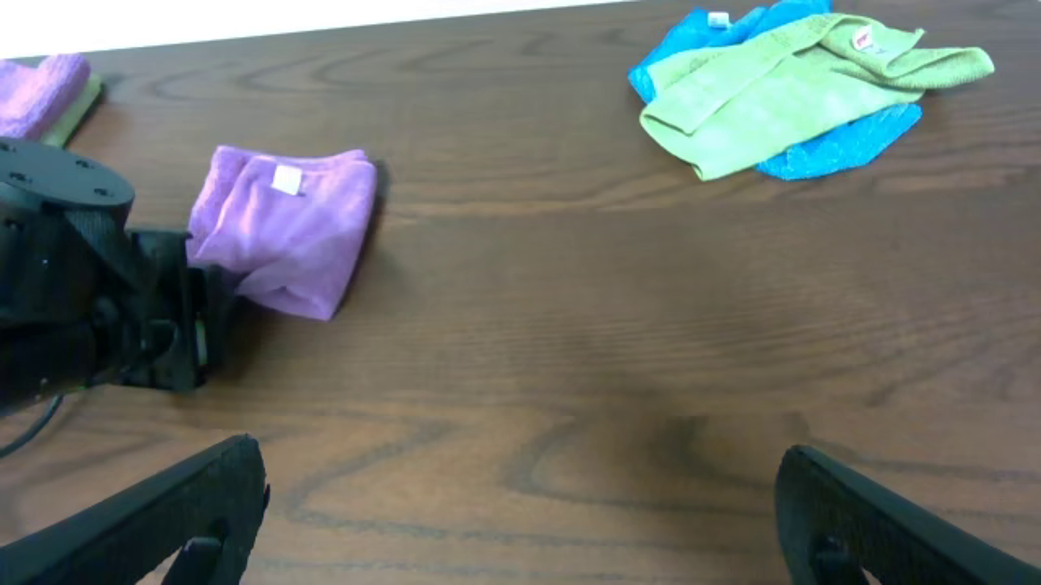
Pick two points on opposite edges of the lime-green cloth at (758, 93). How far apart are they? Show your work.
Real span ≈ 26.5 cm
Edge pixels: (650, 132), (920, 37)
Apparent span = √((920 - 650)² + (132 - 37)²) = 286 px
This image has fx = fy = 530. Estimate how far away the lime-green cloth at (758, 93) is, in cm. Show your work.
Depth = focal length · real span / apparent span = 530 · 26.5 / 286 = 49.1 cm
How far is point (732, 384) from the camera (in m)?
0.334
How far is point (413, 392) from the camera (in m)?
0.350
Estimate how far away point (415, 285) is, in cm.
40.3
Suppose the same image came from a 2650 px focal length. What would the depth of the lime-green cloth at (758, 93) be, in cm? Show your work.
Depth = focal length · real span / apparent span = 2650 · 26.5 / 286 = 245.5 cm
